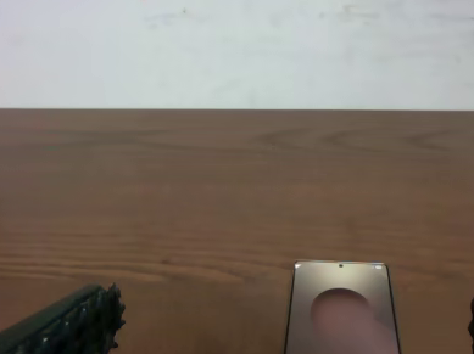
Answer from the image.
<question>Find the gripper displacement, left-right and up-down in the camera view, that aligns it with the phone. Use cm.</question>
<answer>Go 2.9cm to the right and 14.7cm down.</answer>
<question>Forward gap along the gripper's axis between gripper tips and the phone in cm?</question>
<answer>Approx. 10.7cm.</answer>
